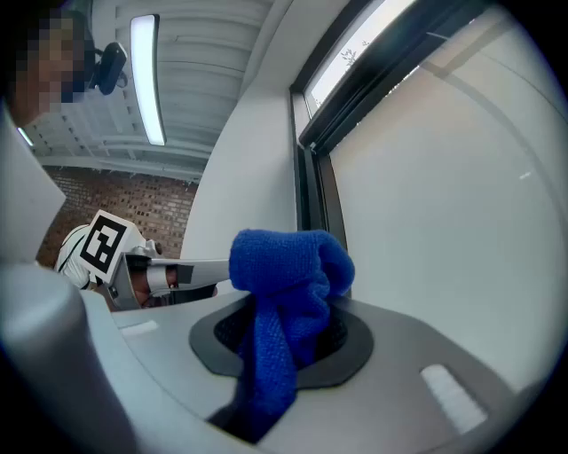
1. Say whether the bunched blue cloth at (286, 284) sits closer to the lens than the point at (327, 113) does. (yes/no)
yes
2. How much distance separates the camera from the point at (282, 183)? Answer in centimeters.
41.0 cm
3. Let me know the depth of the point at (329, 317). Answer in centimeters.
7.0 cm
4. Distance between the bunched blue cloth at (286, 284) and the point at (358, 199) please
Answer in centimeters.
30.6 cm
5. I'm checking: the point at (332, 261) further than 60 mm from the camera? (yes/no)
yes
